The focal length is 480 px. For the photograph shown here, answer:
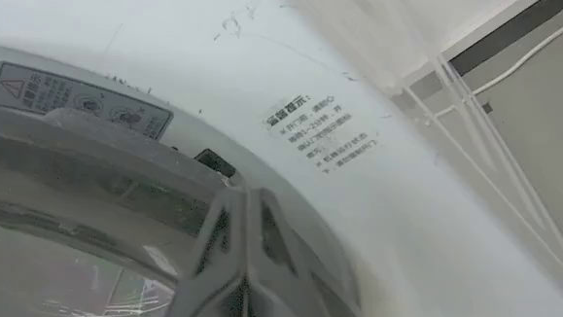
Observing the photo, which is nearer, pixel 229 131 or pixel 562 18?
pixel 229 131

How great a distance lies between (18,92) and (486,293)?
28.8 centimetres

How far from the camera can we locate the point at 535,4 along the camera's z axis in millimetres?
783

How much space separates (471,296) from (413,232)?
0.268 feet

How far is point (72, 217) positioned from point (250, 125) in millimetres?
83

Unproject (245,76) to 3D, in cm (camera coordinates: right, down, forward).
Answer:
(-1.4, -3.3, 19.1)

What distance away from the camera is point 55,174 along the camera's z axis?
152mm

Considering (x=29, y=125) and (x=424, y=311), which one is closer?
(x=29, y=125)

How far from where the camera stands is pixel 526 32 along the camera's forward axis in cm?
81.5

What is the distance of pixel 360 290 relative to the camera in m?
0.300

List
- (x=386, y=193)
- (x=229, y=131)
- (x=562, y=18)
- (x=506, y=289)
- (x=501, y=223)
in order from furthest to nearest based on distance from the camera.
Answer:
(x=562, y=18) > (x=506, y=289) > (x=501, y=223) > (x=386, y=193) > (x=229, y=131)

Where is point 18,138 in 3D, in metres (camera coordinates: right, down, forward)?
(-0.084, -0.007, 0.145)

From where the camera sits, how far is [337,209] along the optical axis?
248 mm

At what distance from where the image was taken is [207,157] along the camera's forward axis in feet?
0.699

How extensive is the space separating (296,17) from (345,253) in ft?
0.482

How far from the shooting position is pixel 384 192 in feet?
0.793

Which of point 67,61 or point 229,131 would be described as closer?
point 67,61

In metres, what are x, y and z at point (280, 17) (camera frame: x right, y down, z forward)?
(-0.001, -0.051, 0.176)

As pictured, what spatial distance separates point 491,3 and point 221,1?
28.75 inches

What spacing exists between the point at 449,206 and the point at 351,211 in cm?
5.0

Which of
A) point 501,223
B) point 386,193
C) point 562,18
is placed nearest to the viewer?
point 386,193

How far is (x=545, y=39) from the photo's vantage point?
79.2cm

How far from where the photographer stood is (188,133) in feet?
0.679
